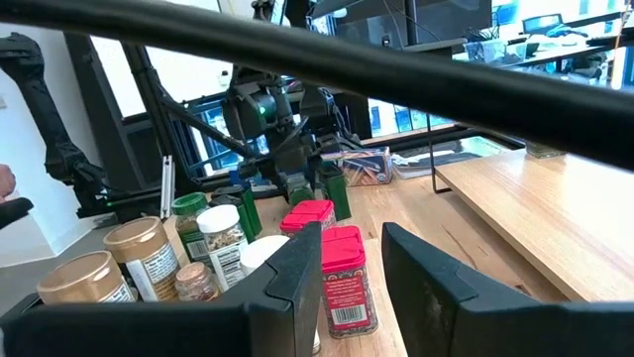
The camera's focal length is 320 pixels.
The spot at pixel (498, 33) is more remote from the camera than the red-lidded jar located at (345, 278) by 2.36 metres.
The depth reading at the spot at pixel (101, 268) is 0.29 metres.
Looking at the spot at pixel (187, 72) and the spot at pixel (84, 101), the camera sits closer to the spot at pixel (84, 101).
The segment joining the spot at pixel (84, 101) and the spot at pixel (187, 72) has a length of 1.02 metres.
